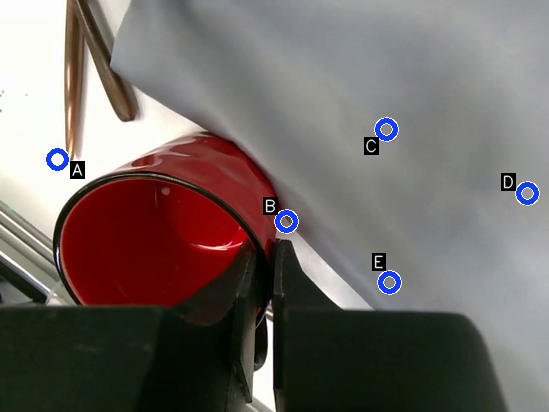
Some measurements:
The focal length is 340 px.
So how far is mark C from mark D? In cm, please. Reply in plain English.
My estimate is 7.8 cm.

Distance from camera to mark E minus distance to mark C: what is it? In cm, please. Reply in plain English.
Roughly 3.3 cm farther from the camera.

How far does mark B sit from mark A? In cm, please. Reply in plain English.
approx 16.7 cm

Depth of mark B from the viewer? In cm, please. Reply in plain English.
About 21.3 cm.

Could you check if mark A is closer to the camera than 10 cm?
No

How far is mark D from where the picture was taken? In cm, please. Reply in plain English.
I'd estimate 17.0 cm.

